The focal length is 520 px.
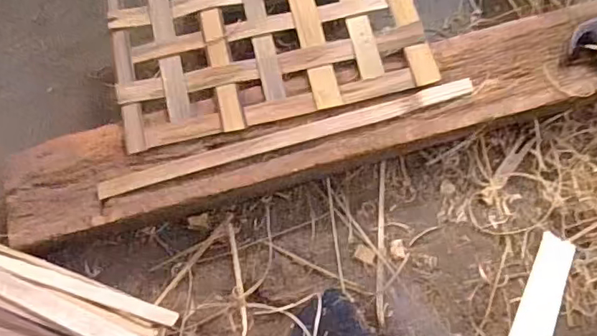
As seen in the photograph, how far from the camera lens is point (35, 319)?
0.475m

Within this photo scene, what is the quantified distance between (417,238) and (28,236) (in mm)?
414

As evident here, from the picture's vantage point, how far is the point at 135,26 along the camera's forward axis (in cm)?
59.0

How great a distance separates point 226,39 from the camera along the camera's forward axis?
0.585 meters

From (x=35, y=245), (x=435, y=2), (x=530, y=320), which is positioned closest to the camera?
(x=530, y=320)

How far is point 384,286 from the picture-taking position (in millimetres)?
553

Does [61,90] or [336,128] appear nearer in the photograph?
[336,128]

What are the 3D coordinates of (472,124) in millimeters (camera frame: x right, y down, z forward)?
(189, -47, 559)

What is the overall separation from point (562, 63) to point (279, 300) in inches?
16.11

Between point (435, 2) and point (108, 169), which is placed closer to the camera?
point (108, 169)

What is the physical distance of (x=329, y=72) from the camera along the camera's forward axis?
57.9 centimetres

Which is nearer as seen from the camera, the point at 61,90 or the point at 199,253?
the point at 199,253

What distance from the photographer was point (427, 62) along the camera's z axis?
1.884ft

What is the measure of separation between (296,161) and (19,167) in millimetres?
297

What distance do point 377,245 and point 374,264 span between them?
2.1 cm

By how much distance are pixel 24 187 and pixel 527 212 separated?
1.793 feet

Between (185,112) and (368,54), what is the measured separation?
0.705 ft

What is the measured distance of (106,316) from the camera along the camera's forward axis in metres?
0.493

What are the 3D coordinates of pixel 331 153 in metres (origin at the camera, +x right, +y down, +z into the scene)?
(0.036, -0.016, 0.554)

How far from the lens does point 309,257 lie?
1.861ft

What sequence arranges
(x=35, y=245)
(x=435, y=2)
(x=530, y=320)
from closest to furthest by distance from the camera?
(x=530, y=320) < (x=35, y=245) < (x=435, y=2)

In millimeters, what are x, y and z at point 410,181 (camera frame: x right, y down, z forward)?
(128, 15, 590)

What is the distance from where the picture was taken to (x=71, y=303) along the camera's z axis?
494 millimetres
